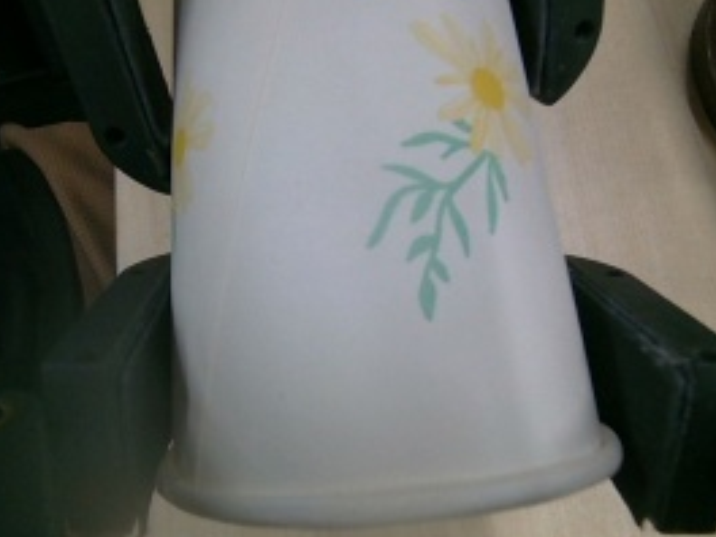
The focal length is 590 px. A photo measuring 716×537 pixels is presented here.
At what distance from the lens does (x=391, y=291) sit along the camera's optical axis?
0.057 meters

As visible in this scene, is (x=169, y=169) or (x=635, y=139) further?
(x=635, y=139)

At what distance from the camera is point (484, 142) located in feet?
0.205

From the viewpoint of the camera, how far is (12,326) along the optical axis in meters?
0.259

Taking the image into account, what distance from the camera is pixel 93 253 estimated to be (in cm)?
26.5

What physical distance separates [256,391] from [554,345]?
3.1 centimetres

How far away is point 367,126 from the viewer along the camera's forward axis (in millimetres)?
60

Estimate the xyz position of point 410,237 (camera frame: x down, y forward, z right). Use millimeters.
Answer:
(-3, 58, 5)

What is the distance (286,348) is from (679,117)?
17.7 cm

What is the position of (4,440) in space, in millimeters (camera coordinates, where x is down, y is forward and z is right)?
(16, 51, -32)

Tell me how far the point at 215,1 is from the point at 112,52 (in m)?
0.019

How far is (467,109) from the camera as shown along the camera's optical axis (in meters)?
0.062

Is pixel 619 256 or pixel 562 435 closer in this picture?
pixel 562 435

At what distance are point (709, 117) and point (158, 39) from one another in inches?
7.47

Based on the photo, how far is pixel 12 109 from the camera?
0.394 metres

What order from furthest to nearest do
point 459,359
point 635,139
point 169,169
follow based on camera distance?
point 635,139
point 169,169
point 459,359

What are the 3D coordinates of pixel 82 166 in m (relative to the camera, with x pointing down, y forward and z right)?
(-0.053, 0.295, -0.143)

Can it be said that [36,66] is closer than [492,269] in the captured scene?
No

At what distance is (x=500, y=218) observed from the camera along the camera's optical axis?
61 mm

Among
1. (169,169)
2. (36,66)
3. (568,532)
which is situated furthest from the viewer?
(36,66)

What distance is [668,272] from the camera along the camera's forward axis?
0.580 ft

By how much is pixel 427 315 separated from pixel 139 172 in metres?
0.053

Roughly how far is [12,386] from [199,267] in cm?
23.5
